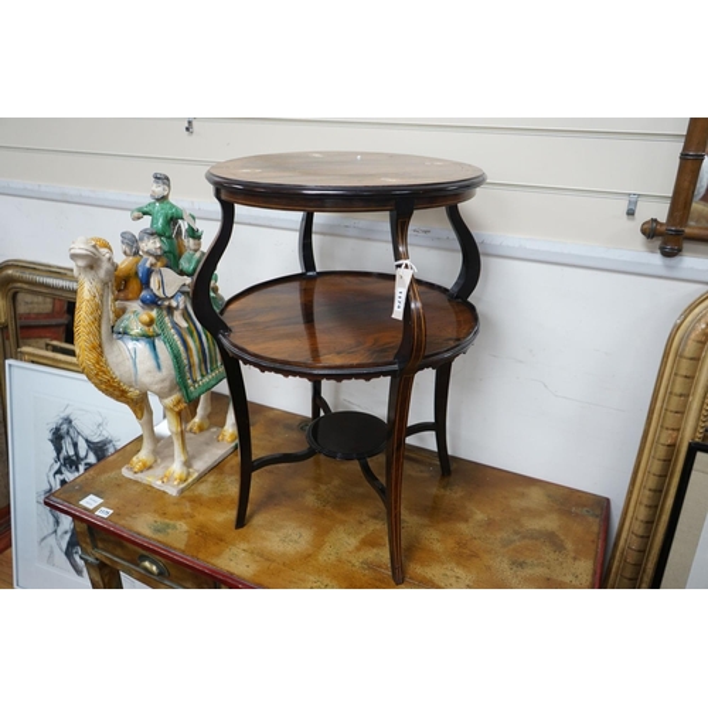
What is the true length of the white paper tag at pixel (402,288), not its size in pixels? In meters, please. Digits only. 0.09
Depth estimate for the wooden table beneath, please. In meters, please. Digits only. 1.75
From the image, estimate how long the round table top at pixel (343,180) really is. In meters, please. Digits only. 0.43
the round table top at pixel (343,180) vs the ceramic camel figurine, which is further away ceramic camel figurine
